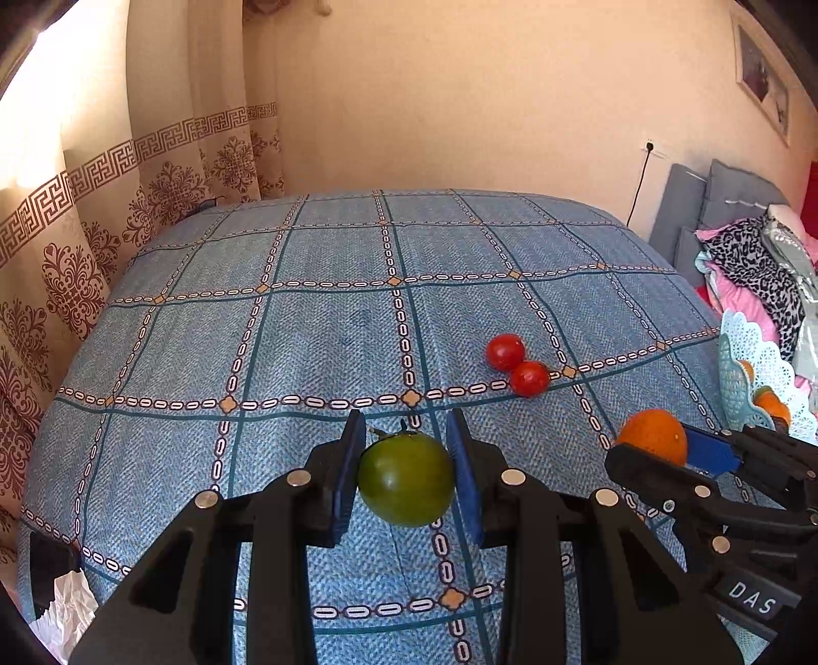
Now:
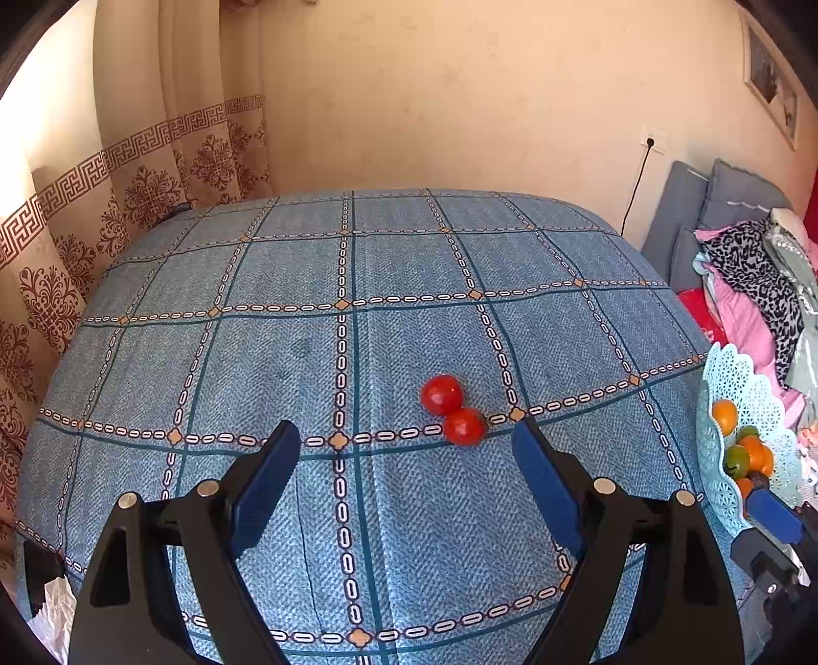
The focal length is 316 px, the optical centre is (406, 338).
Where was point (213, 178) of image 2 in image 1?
[234, 179]
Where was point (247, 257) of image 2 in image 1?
[291, 241]
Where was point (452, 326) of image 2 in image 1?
[499, 299]
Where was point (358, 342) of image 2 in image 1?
[416, 313]
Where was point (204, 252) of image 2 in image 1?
[242, 238]
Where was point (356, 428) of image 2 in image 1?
[427, 386]
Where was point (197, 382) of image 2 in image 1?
[252, 351]
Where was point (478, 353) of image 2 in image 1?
[527, 321]
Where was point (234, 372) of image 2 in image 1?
[292, 340]
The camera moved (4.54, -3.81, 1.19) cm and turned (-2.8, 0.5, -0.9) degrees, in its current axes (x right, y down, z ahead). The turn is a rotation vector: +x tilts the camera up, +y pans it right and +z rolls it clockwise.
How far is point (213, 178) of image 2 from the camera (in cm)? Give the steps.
In image 1: (234, 179)
Lens distortion: too large to triangulate
Depth by eye ≈ 57.8 cm
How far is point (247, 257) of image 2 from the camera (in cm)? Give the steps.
In image 1: (291, 241)
Lens distortion: too large to triangulate
Depth by eye ≈ 32.0 cm
